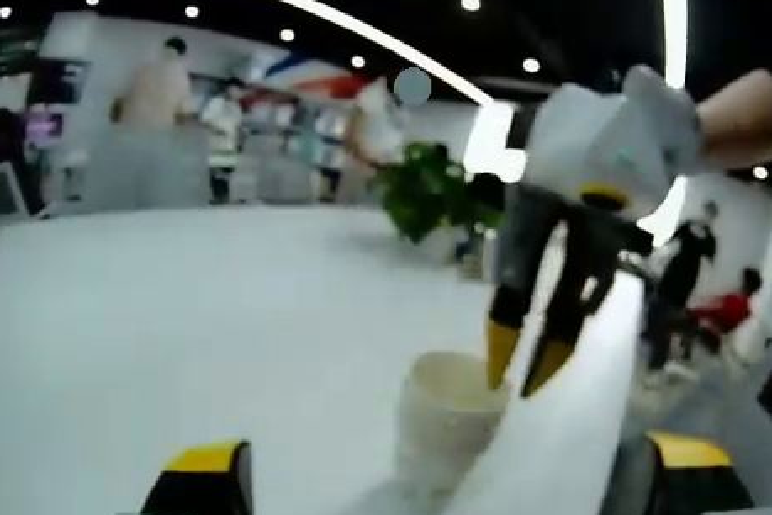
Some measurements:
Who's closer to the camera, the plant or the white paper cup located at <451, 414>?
the white paper cup
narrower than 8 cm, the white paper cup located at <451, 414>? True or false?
true
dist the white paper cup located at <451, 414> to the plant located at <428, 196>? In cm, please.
68.7 cm
